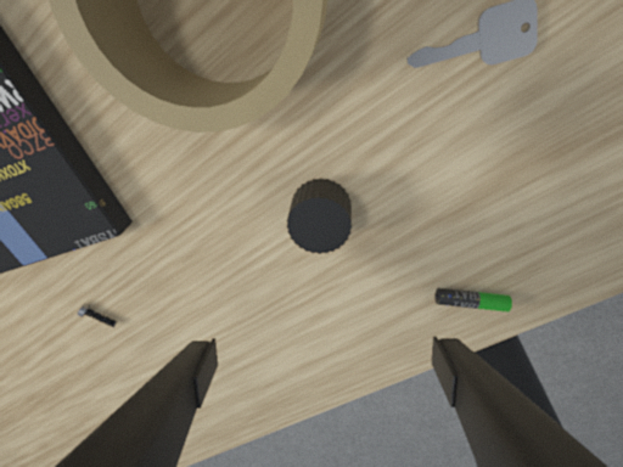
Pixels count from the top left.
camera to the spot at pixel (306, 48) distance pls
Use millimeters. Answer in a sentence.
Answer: The camera is separated from the spot at pixel (306, 48) by 142 mm.
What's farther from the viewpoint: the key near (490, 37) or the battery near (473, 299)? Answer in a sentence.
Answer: Ranking the key near (490, 37) and the battery near (473, 299) by depth, the farther comes out as the battery.
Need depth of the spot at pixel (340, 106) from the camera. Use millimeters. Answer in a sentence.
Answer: The spot at pixel (340, 106) sits 199 mm from the camera.
